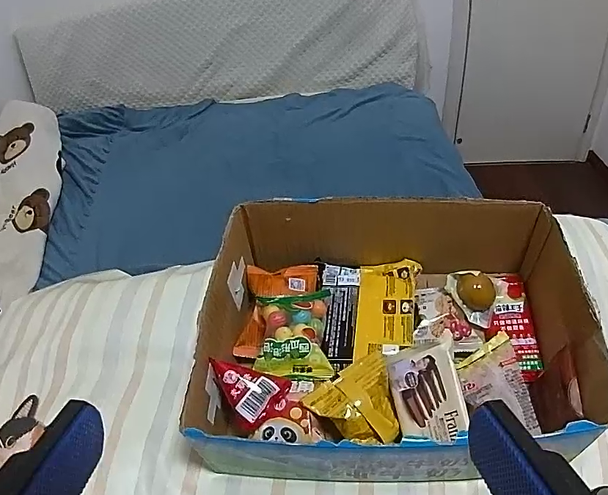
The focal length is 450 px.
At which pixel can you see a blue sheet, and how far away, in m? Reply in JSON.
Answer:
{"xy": [251, 170], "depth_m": 1.257}

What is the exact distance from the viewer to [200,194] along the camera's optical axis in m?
1.188

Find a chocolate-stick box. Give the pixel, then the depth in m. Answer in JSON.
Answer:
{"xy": [427, 391], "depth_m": 0.323}

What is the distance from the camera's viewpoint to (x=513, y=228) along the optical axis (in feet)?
1.314

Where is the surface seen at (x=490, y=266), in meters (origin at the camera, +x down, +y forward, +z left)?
(0.018, 0.436, -0.191)

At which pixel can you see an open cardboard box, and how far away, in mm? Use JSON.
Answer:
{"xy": [567, 286], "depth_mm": 336}

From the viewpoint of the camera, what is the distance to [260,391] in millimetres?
322

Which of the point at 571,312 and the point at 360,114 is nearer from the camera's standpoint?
the point at 571,312

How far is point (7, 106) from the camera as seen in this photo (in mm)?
1178

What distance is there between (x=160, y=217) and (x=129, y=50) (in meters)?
0.688

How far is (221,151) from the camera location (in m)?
1.316

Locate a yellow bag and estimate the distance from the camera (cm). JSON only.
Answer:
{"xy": [388, 313], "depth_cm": 38.8}

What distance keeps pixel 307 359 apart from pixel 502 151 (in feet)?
5.945

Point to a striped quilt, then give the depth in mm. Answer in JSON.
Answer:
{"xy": [104, 359], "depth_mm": 399}

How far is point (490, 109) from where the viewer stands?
1695 millimetres

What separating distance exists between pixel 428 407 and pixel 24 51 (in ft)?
5.467

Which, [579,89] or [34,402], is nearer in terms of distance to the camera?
[34,402]

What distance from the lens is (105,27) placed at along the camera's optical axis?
1.305 meters

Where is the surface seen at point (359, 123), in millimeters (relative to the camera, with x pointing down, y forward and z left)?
(-391, 1390, -177)

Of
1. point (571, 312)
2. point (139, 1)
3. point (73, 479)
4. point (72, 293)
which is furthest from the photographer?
point (139, 1)

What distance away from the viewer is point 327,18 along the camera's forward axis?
1412 millimetres

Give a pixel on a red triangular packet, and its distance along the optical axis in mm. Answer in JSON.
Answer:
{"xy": [251, 391], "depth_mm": 321}

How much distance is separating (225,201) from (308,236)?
775 millimetres
